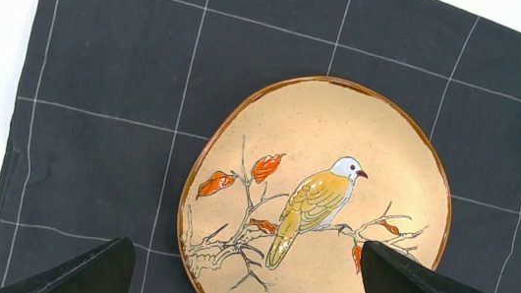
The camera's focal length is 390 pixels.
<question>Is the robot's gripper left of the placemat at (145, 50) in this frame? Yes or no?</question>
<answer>No.</answer>
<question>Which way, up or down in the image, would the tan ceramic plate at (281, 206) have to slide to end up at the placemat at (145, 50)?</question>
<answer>Up.</answer>
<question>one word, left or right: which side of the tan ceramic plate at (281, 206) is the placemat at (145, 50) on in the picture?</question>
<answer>Left.</answer>
